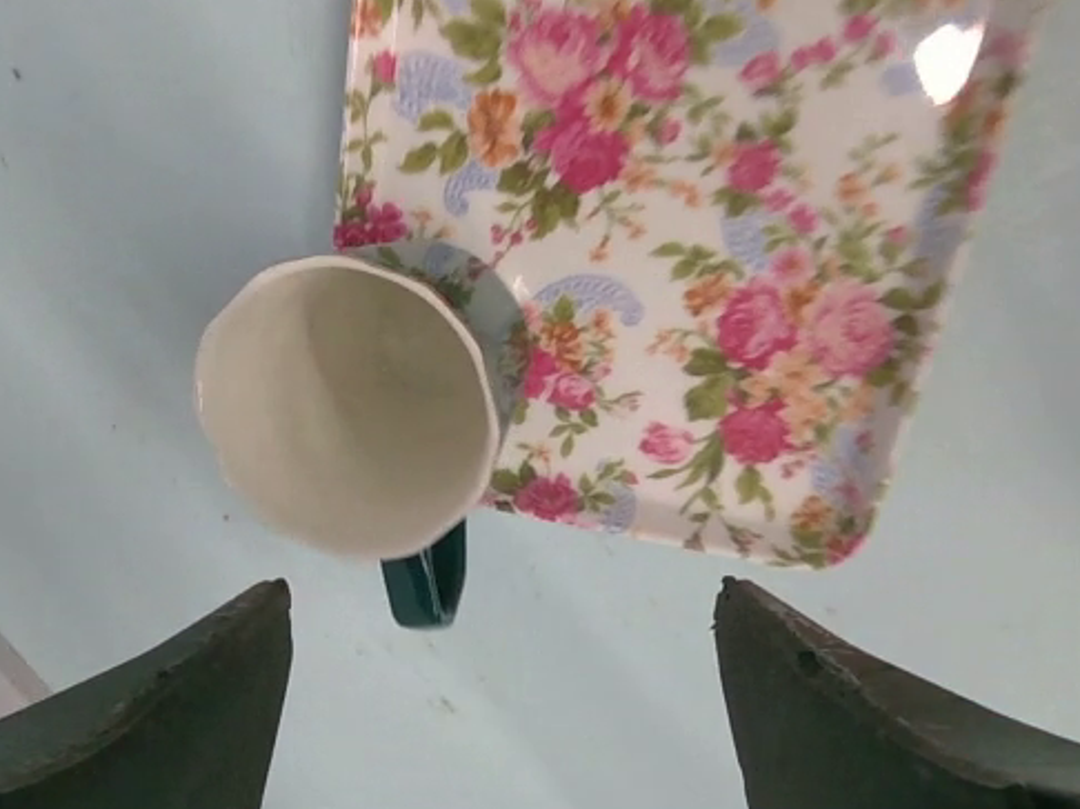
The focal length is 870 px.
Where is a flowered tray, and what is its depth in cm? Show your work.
Pixel: (716, 158)
Endpoints: (341, 212), (957, 261)
Size in the image = sqrt((957 - 341)**2 + (261 - 212)**2) = 618 px
Physical size ~ 21.3 cm
Distance = focal length * physical size / size in the image = 870 * 21.3 / 618 = 30.0 cm
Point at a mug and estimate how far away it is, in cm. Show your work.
Pixel: (381, 452)
Endpoints: (196, 367), (496, 455)
Size in the image = sqrt((496 - 196)**2 + (455 - 367)**2) = 313 px
Physical size ~ 8.5 cm
Distance = focal length * physical size / size in the image = 870 * 8.5 / 313 = 23.6 cm
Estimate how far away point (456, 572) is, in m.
0.282
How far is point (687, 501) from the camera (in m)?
0.341
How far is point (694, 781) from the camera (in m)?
0.390
